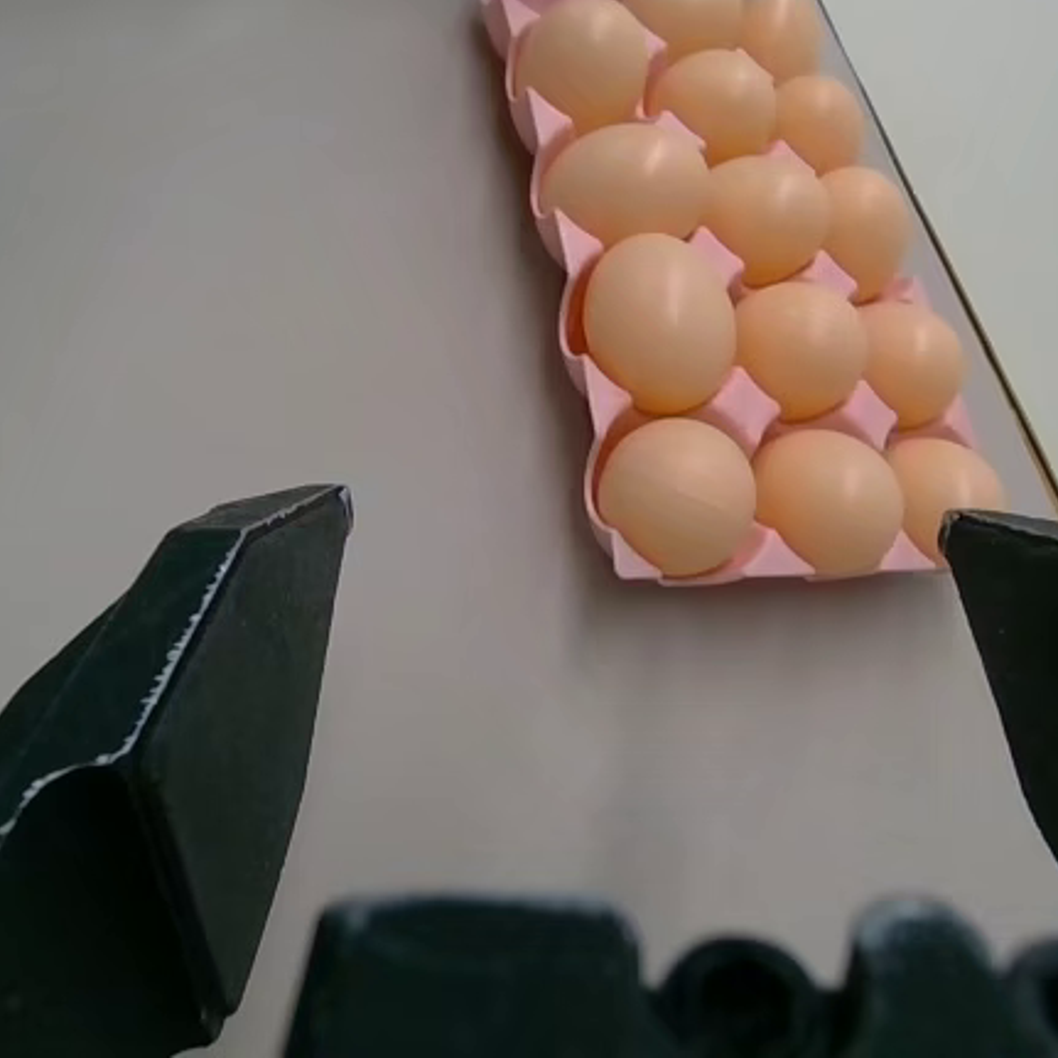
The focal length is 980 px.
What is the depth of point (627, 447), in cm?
23.0
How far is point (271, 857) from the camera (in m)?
0.076
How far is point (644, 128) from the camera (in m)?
0.267
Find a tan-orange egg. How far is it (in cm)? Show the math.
Pixel: (678, 492)
Edge pixels: (624, 441), (737, 546)
Size in pixels = sqrt((737 - 624)^2 + (546 - 441)^2) = 154 px
True size: about 3.6 cm
Depth = focal length * true size / size in pixels = 980 * 3.6 / 154 = 22.9 cm
